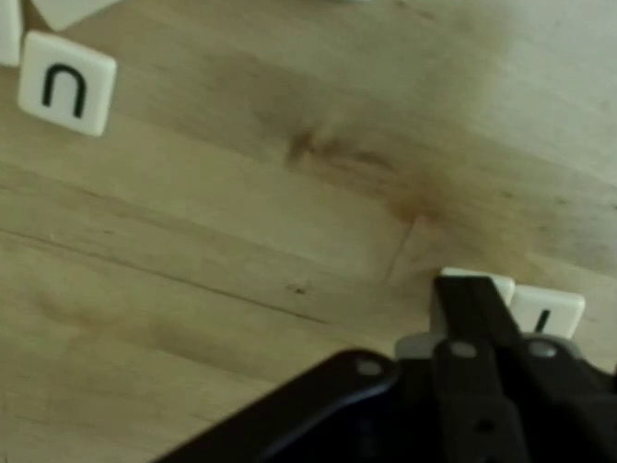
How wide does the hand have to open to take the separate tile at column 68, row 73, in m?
0.019 m wide.
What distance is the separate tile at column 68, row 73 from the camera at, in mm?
Maybe 144 mm.
